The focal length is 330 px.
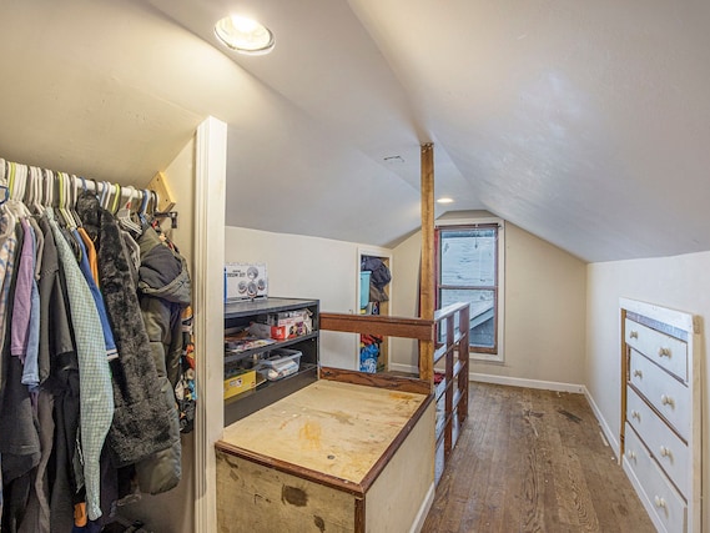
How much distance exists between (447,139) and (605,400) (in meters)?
2.69

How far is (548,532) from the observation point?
1741 millimetres

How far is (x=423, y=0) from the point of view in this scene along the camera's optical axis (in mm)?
715

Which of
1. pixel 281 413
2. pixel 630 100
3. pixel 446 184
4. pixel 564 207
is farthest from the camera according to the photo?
pixel 446 184

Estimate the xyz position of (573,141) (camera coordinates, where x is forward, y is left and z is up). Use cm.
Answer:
(99, -67, 38)

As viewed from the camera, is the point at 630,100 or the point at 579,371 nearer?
the point at 630,100

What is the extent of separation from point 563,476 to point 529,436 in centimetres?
54

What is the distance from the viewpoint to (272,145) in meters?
1.62

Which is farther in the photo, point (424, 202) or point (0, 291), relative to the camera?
point (424, 202)

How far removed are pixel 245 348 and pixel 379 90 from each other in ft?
4.10

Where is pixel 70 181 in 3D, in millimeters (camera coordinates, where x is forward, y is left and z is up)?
(1106, 907, 272)

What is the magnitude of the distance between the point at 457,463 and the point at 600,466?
3.34ft

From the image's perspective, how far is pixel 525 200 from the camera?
7.35 ft

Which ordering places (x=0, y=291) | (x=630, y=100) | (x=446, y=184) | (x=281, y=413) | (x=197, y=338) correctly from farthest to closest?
(x=446, y=184) > (x=281, y=413) > (x=197, y=338) > (x=0, y=291) > (x=630, y=100)

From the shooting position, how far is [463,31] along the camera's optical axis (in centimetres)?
76

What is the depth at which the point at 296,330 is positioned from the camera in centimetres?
179

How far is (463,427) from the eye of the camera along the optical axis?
293 cm

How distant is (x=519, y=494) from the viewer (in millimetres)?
2028

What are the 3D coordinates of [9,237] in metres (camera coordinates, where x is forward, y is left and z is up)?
(0.86, 0.85, 0.07)

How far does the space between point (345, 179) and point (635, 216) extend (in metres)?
1.58

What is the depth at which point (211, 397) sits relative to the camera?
1.30 m

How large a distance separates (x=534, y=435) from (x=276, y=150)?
2.99 metres

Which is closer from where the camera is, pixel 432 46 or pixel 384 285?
pixel 432 46
